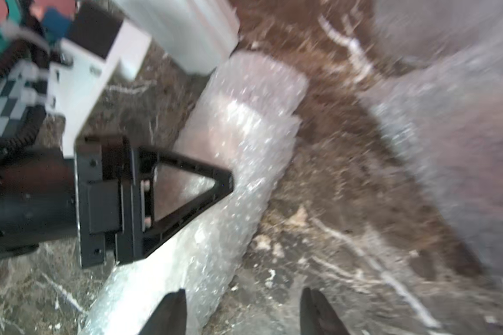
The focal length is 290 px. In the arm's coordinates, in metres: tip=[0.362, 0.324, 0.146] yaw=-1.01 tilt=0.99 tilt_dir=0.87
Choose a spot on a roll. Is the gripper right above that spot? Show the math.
Roll: pixel (233, 163)
Where the gripper would land: (319, 301)
Gap right in the picture ≈ -0.040 m
Gap up in the picture ≈ 0.083 m
Picture right, in the arm's axes = (cos(yaw), sin(yaw)) = (cos(-1.01), sin(-1.01)) = (0.532, -0.847)
Picture up, in the arm's axes = (-sin(yaw), cos(yaw)) = (0.847, 0.532)
Move = gap right * picture right + gap up * picture up = -0.040 * (0.532, -0.847) + 0.083 * (0.847, 0.532) = (0.049, 0.078) m
Target = tip + move = (0.362, 0.324) + (0.049, 0.078) = (0.411, 0.402) m
Distance to move = sqrt(0.049^2 + 0.078^2) = 0.092 m
Lined up (within 0.02 m)? 0.092 >= 0.02, so no
